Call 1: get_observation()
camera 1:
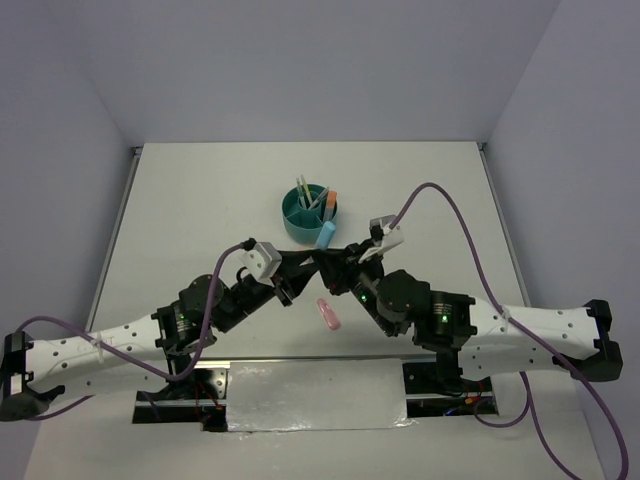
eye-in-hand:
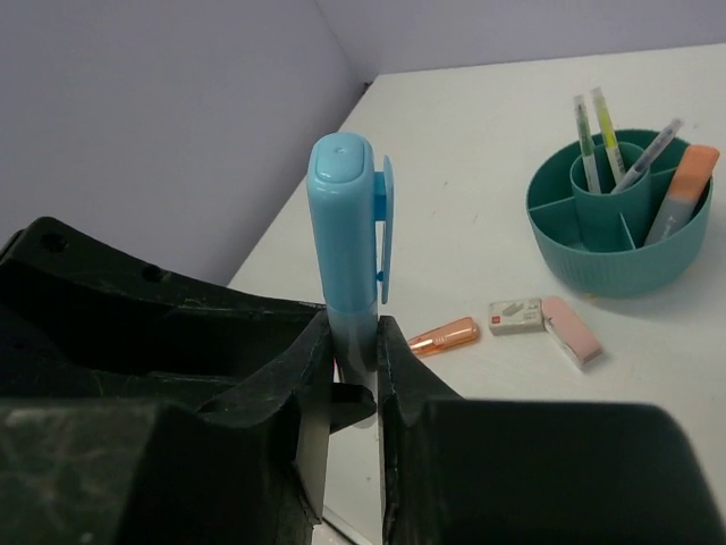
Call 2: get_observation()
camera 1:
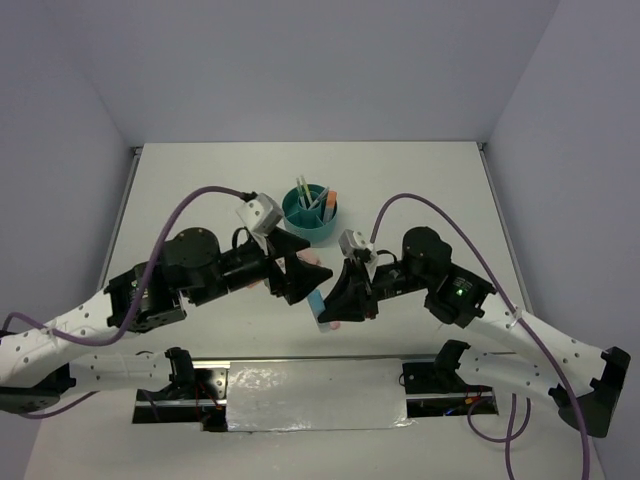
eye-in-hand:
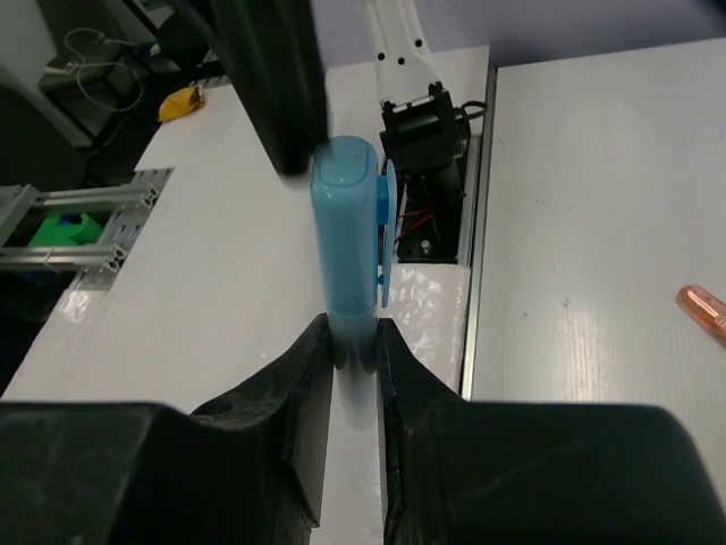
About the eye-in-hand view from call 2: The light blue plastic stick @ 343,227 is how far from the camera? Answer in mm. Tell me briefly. 96 mm or so.
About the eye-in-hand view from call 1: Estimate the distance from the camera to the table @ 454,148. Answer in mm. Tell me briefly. It's about 670 mm away.
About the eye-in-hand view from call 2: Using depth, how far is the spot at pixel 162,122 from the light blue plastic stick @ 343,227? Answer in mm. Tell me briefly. My estimate is 951 mm.
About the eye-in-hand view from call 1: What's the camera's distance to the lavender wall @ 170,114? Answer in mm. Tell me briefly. That's 666 mm.
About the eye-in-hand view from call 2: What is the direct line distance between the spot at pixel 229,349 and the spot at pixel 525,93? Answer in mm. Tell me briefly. It comes to 510 mm.
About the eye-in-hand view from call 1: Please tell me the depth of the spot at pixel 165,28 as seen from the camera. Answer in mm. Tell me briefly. The spot at pixel 165,28 sits about 639 mm away.
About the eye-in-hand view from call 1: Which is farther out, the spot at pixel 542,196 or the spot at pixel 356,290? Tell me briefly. The more distant is the spot at pixel 542,196.
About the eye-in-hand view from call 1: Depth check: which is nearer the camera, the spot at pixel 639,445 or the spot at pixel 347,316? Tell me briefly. The spot at pixel 639,445 is closer.
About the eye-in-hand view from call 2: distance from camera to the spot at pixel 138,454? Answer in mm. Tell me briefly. 32 mm.
